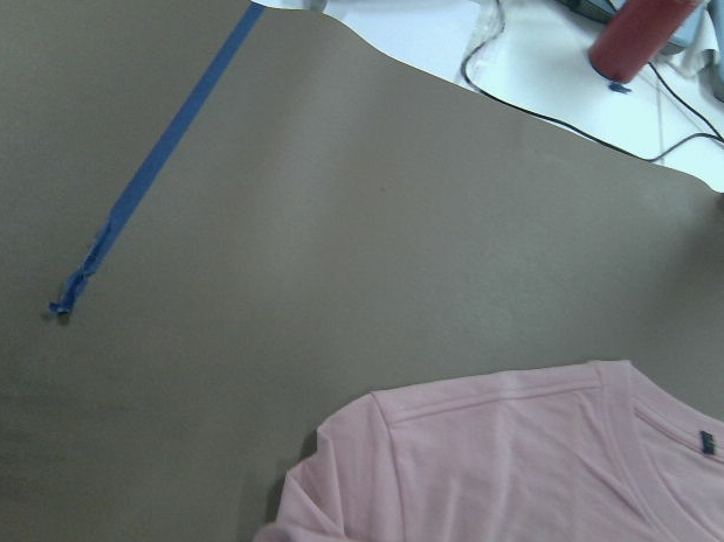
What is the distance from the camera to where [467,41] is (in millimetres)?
595

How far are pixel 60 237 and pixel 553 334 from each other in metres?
0.262

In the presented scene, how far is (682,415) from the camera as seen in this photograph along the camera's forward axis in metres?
0.305

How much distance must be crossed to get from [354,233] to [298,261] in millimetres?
38

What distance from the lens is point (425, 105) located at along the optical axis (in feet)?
1.217

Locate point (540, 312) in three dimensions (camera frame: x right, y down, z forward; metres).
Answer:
(0.103, 0.024, 0.313)

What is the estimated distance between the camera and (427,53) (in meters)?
0.566

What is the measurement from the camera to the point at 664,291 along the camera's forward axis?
347 mm

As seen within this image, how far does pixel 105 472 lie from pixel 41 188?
0.143m

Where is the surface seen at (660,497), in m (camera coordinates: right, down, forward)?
(0.152, 0.115, 0.276)

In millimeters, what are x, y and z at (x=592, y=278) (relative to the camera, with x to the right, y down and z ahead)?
(142, 5, 336)

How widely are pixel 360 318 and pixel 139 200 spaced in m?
0.128

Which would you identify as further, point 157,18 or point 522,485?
point 157,18

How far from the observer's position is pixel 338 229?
0.994 feet

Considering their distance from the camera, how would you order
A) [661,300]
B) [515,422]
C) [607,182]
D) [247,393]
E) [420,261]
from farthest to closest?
[607,182] → [661,300] → [420,261] → [515,422] → [247,393]

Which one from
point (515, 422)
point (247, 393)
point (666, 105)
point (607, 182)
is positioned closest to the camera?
point (247, 393)

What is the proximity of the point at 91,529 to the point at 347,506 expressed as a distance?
0.101 metres

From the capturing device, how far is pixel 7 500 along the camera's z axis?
0.202 m

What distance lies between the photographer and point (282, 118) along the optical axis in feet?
1.085

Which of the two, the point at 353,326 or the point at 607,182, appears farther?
the point at 607,182

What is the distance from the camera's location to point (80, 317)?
0.242 meters

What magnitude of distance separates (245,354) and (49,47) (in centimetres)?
21.6
